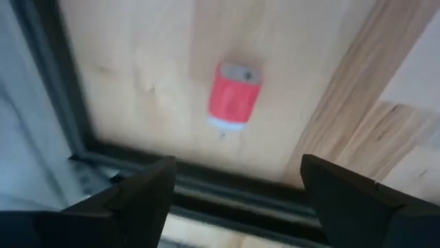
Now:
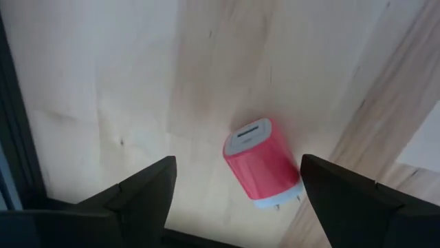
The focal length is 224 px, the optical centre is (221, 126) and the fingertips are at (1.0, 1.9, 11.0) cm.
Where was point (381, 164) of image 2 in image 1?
[366, 102]
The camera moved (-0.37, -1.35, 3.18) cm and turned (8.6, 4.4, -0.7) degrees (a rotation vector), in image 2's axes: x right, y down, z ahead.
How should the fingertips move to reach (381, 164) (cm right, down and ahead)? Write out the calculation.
Same point in image 1: (366, 102)
Lens distortion: small
Without the rotation = (366, 102) rotated by (-8.6, -4.4, 0.7) degrees = (342, 138)
Disparity in x = 342 - 381 = -39 px
Pixels from centre = 342 - 221 = 121 px
Depth = (focal length × move right - pixels from centre × move ahead) / disparity = (224 × (-0.37) - 121 × 3.18) / (-39) = (-82.88 - 384.78) / (-39) = -467.66 / (-39) = 12.0 cm
Right of the camera = (x - centre x) × depth / focal length = (381 - 221) × 12.0 / 224 = 8.6 cm
Down from the camera = (y - centre y) × depth / focal length = (164 - 126) × 12.0 / 224 = 2.0 cm
From the fingertips = (right, down, depth) - fingertips = (8.6, 2.0, 12.0) - (1.0, 1.9, 11.0) = (7.6, 0.1, 1.0) cm
If I closed now, would that point be between the fingertips? no
